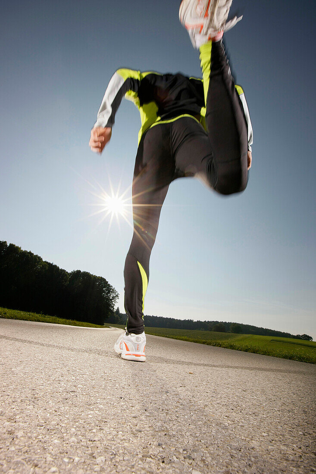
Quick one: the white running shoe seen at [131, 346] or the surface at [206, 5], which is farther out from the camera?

white running shoe seen at [131, 346]

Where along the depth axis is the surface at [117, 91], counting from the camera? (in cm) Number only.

142

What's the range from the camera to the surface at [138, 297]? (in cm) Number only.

133

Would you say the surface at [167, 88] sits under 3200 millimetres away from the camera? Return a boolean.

True

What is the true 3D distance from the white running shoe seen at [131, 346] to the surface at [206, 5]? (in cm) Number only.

134

